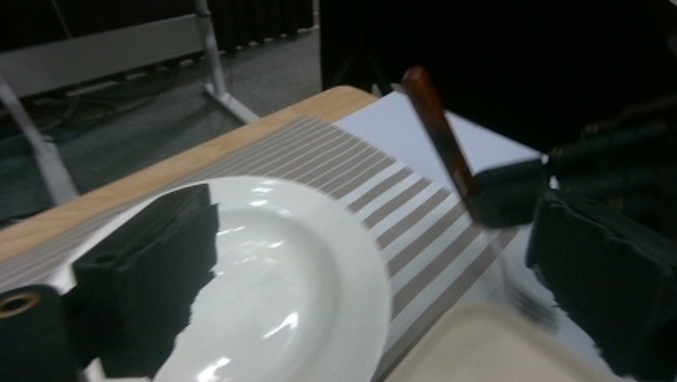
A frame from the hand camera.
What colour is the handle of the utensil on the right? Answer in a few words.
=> Reddish brown
The spot at <194, 137> is how far from the camera? (in metres) Reply in plain English.
=> From where the picture was taken, the spot at <194, 137> is about 1.51 m away.
what depth is the spot at <49, 195> at
(in metres) Reply in plain English.
=> The distance from the camera to the spot at <49, 195> comes out to 1.23 m.
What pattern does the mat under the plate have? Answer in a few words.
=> Stripes
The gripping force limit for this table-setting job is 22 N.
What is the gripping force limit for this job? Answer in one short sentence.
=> The gripping force limit is 22 N.
What's the distance to the spot at <166, 96> from the camera position? (in metres) Reply in plain English.
=> The distance from the camera to the spot at <166, 96> is 1.76 m.
How much greater is the camera distance to the spot at <200, 98> than to the round white ceramic plate @ <319, 280>? (in metres) Reply in plain English.
=> Measured from the camera, the spot at <200, 98> sits behind the round white ceramic plate @ <319, 280> by 1.51 m.
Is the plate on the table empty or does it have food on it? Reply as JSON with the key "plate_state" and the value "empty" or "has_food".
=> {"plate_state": "empty"}
